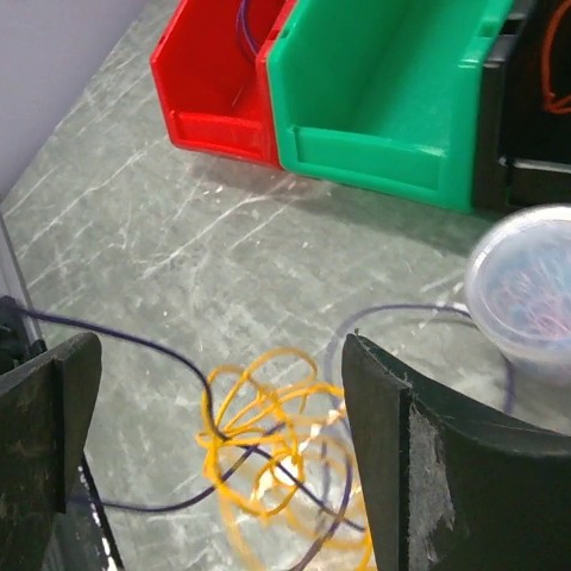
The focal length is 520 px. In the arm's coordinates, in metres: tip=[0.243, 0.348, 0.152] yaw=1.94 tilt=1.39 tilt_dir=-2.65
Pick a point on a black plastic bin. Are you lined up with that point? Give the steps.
Black plastic bin: pixel (544, 163)
Where the gripper would land, going straight down: (400, 431)
Error right in the image ≈ 0.092 m
Error up in the image ≈ 0.086 m
Image right, in the arm's axes = (cos(yaw), sin(yaw)) = (cos(1.94), sin(1.94)) = (-0.361, 0.933)
Image up, in the arm's axes = (-sin(yaw), cos(yaw)) = (-0.933, -0.361)
Move = error right × image right + error up × image up = 0.092 × (-0.361, 0.933) + 0.086 × (-0.933, -0.361) = (-0.113, 0.055) m
Goal = tip + move = (0.243, 0.348) + (-0.113, 0.055) = (0.130, 0.403) m
Distance to move = √((-0.113)² + 0.055²) = 0.126 m
Lined up (within 0.02 m)? 0.126 ≥ 0.02, so no
